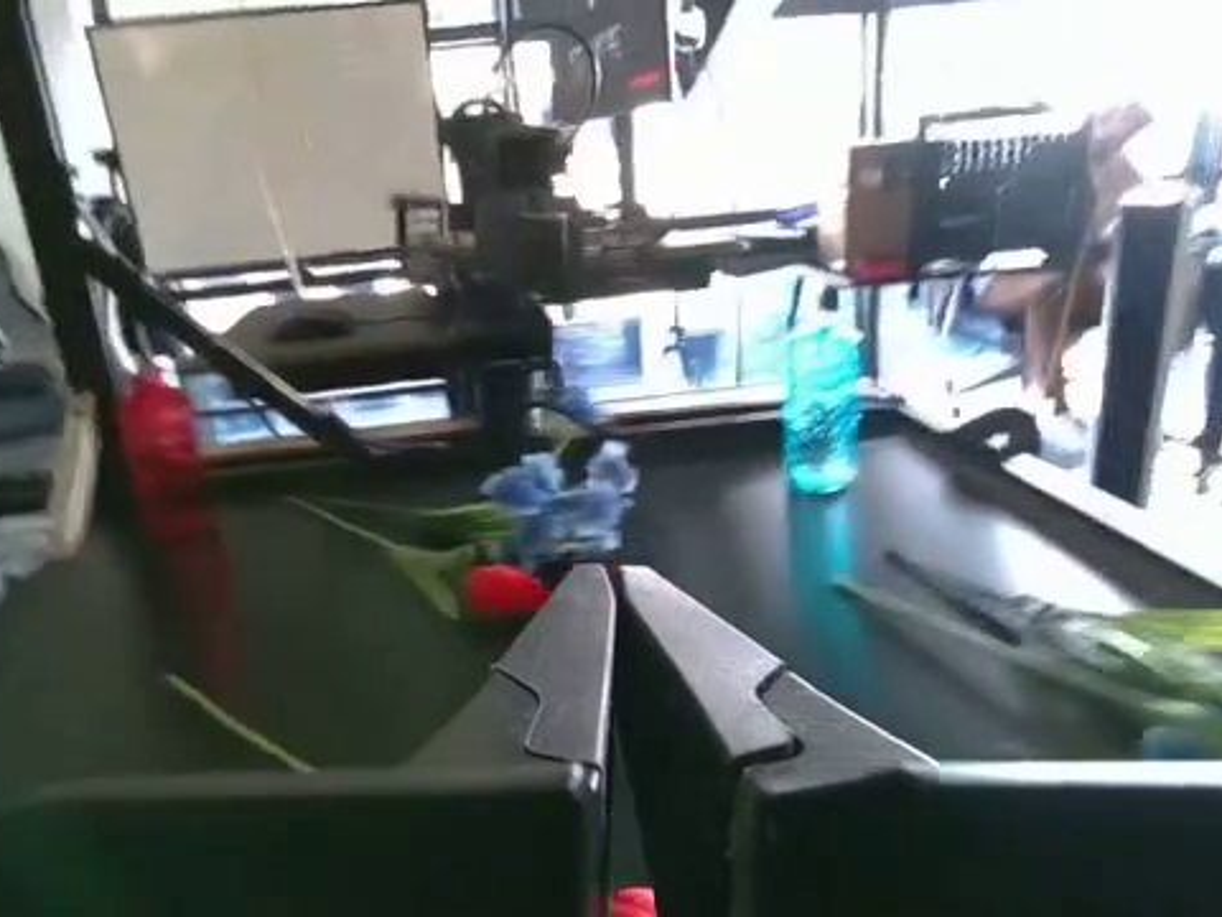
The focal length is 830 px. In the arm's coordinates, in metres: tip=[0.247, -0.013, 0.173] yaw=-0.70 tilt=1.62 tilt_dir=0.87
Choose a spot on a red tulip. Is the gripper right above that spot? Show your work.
Red tulip: at (507, 594)
Going straight down, the gripper lands: below the picture
Offset right in the picture: about -0.043 m
Offset up in the picture: about 0.330 m
Picture right, in the arm's axes = (cos(yaw), sin(yaw)) = (cos(-0.70), sin(-0.70)) = (0.765, -0.644)
Picture up, in the arm's axes = (-sin(yaw), cos(yaw)) = (0.644, 0.765)
Move = offset right * picture right + offset up * picture up = -0.043 * (0.765, -0.644) + 0.330 * (0.644, 0.765) = (0.180, 0.280) m
Goal = tip + move = (0.247, -0.013) + (0.180, 0.280) = (0.427, 0.267) m
Distance to move = sqrt(0.180^2 + 0.280^2) = 0.333 m
Lined up (within 0.02 m)? 0.333 >= 0.02, so no
